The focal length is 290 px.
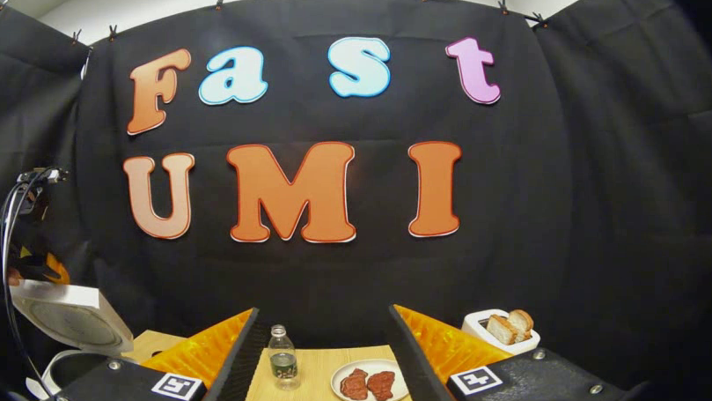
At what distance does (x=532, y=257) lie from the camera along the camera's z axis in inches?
32.73

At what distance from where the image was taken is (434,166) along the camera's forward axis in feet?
2.582

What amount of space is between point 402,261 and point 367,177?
291mm

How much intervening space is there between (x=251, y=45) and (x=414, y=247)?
0.864 metres

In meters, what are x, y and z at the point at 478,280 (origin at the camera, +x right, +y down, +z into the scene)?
(0.400, 0.293, 0.820)

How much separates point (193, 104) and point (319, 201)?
0.523 meters

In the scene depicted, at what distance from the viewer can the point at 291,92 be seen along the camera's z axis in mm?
743

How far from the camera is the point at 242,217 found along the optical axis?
753 millimetres

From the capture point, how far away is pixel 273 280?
77.2 centimetres

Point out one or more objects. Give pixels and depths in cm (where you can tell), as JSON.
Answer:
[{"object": "small bottle", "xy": [282, 357], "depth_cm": 51.0}, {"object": "lid", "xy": [71, 315]}]

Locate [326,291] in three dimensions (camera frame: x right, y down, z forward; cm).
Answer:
(-8.1, 30.2, 78.5)

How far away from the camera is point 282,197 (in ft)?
2.487

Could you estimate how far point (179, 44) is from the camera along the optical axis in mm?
691

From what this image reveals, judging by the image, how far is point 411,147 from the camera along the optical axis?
0.778m

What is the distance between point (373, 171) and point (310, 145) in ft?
0.631
